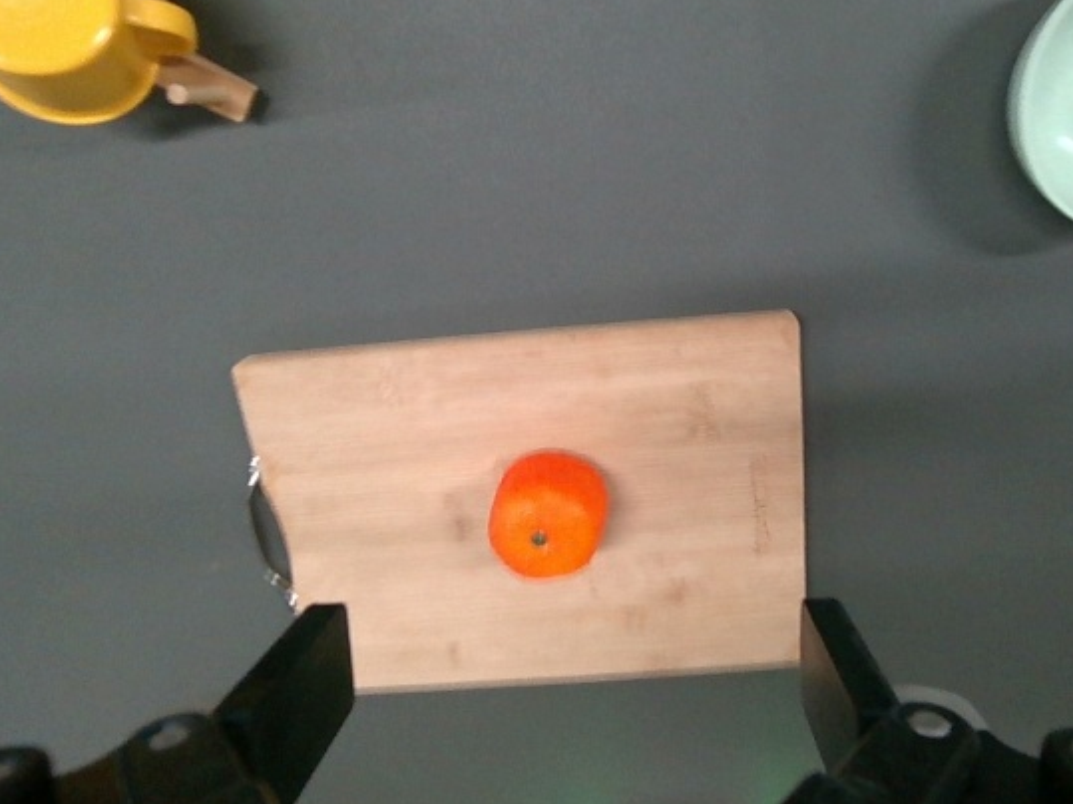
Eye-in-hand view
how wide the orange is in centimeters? approx. 6.0 centimeters
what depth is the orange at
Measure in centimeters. approx. 41.8 centimeters
